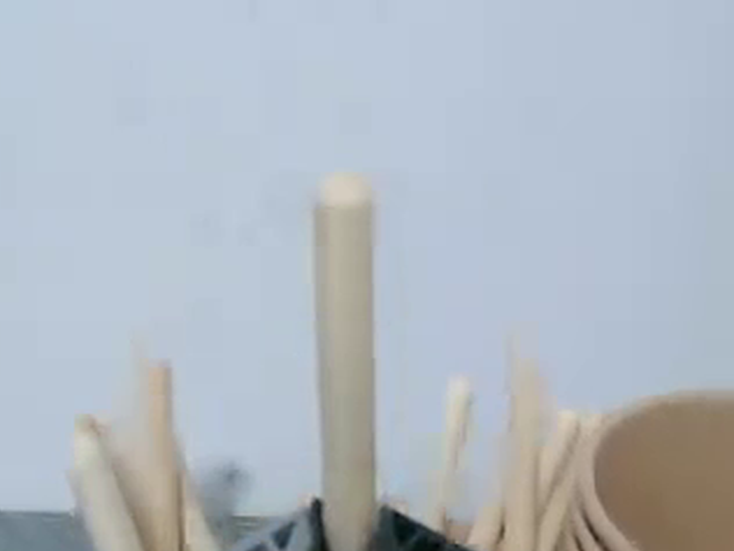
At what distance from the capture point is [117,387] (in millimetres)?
422

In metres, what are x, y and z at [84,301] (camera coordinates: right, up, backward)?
(-0.107, -0.010, -0.408)

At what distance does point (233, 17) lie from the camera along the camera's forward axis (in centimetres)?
37.7

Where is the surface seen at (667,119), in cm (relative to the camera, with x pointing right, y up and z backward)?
(11.7, 6.1, -40.9)

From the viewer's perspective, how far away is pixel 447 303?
1.400 feet

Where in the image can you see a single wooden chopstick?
(347, 333)

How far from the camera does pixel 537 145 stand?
1.336ft

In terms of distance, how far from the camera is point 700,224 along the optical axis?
42.7 cm

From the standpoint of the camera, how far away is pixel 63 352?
16.31 inches

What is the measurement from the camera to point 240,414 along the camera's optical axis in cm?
43.4

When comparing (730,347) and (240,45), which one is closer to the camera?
(240,45)

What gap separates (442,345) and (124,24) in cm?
17.1

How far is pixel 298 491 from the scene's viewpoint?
451 mm

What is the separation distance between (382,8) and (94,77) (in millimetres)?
103

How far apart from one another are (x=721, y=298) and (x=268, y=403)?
0.197 m

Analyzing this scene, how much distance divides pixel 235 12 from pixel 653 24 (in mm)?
153
